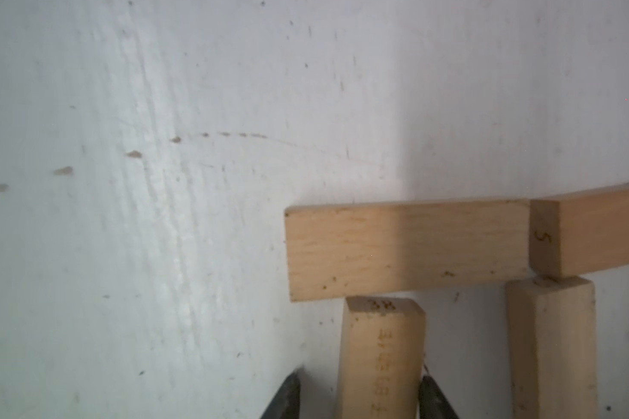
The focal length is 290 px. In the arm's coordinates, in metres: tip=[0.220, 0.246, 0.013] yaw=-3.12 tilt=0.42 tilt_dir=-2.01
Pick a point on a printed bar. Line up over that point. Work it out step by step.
Printed bar: pixel (378, 330)
Spot straight below the gripper: (355, 394)
Gap right in the picture ≈ 0.005 m
Gap up in the picture ≈ 0.024 m
Picture right, in the arm's axes = (cos(yaw), sin(yaw)) = (cos(-3.12), sin(-3.12)) = (-1.000, -0.022)
Picture up, in the arm's axes = (-sin(yaw), cos(yaw)) = (0.022, -1.000)
Move = gap right × picture right + gap up × picture up = 0.005 × (-1.000, -0.022) + 0.024 × (0.022, -1.000) = (-0.004, -0.024) m
Target = tip + move = (0.220, 0.246) + (-0.004, -0.024) = (0.216, 0.222) m
Length of the move = √((-0.004)² + (-0.024)²) = 0.024 m
Lined up already (within 0.02 m)? 0.024 ≥ 0.02, so no
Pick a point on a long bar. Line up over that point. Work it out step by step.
Long bar: pixel (406, 249)
Spot straight below the gripper: (355, 394)
Gap right in the picture ≈ 0.013 m
Gap up in the picture ≈ 0.046 m
Picture right, in the arm's axes = (cos(yaw), sin(yaw)) = (cos(-3.12), sin(-3.12)) = (-1.000, -0.022)
Picture up, in the arm's axes = (-sin(yaw), cos(yaw)) = (0.022, -1.000)
Move = gap right × picture right + gap up × picture up = 0.013 × (-1.000, -0.022) + 0.046 × (0.022, -1.000) = (-0.012, -0.046) m
Target = tip + move = (0.220, 0.246) + (-0.012, -0.046) = (0.208, 0.200) m
Length of the move = √((-0.012)² + (-0.046)²) = 0.048 m
Lined up already (within 0.02 m)? 0.048 ≥ 0.02, so no
